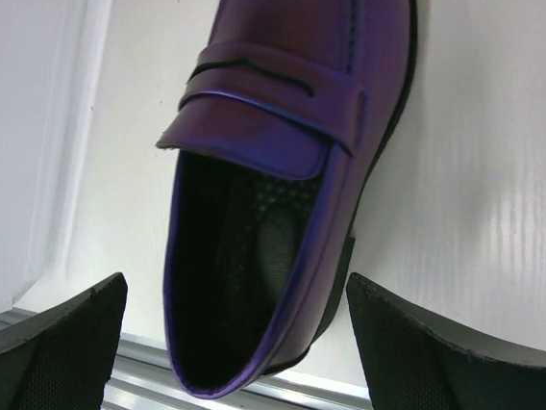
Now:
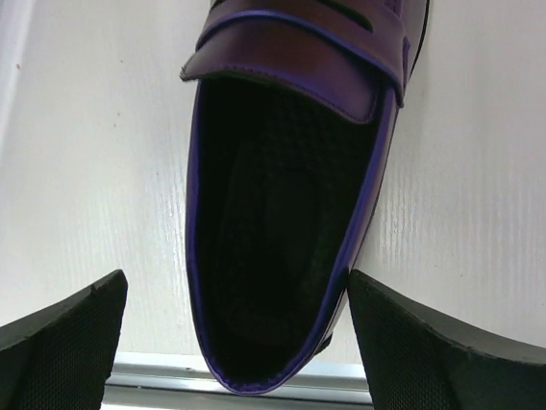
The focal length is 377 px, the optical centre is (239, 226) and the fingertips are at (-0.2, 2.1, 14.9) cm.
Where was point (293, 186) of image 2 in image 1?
[281, 219]
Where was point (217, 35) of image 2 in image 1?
[183, 109]
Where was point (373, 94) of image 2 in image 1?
[320, 151]
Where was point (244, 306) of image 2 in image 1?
[240, 320]
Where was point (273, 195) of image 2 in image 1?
[264, 227]
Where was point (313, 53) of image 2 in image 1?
[254, 124]
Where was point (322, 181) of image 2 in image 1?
[306, 216]
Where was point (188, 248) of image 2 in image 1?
[166, 275]
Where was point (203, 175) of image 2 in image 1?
[182, 217]
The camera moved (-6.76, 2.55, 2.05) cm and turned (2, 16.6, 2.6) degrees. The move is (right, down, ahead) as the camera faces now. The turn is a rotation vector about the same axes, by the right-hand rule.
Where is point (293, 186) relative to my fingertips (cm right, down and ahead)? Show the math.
Match in image 1: (281, 219)
Lens distortion: small
With the camera's turn undone = (281, 219) rotated by (-2, -16.6, -2.6) degrees = (171, 233)
Parallax in x = 171 - 293 = -122 px
Pixels from centre = 171 - 239 = -68 px
Depth = (focal length · move right - pixels from centre · move ahead) / parallax = (377 · (-6.76) - (-68) · 2.05) / (-122) = (-2548.52 - (-139.4)) / (-122) = -2409.12 / (-122) = 19.7 cm
Right of the camera = (x - centre x) · depth / focal length = (293 - 239) · 19.7 / 377 = 2.8 cm
Down from the camera = (y - centre y) · depth / focal length = (186 - 226) · 19.7 / 377 = -2.1 cm
From the fingertips = (right, down, depth) - fingertips = (2.8, -2.1, 19.7) - (-0.2, 2.1, 14.9) = (3.0, -4.2, 4.8) cm
Is that point where the fingertips would close? no
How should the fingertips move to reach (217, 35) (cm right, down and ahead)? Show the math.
Match in image 1: (183, 109)
Lens distortion: small
With the camera's turn undone = (183, 109) rotated by (-2, -16.6, -2.6) degrees = (58, 119)
Parallax in x = 58 - 217 = -159 px
Pixels from centre = 58 - 239 = -181 px
Depth = (focal length · move right - pixels from centre · move ahead) / parallax = (377 · (-6.76) - (-181) · 2.05) / (-159) = (-2548.52 - (-371.05)) / (-159) = -2177.47 / (-159) = 13.7 cm
Right of the camera = (x - centre x) · depth / focal length = (217 - 239) · 13.7 / 377 = -0.8 cm
Down from the camera = (y - centre y) · depth / focal length = (35 - 226) · 13.7 / 377 = -6.9 cm
From the fingertips = (right, down, depth) - fingertips = (-0.8, -6.9, 13.7) - (-0.2, 2.1, 14.9) = (-0.6, -9.0, -1.2) cm
Is that point where the fingertips would close? no
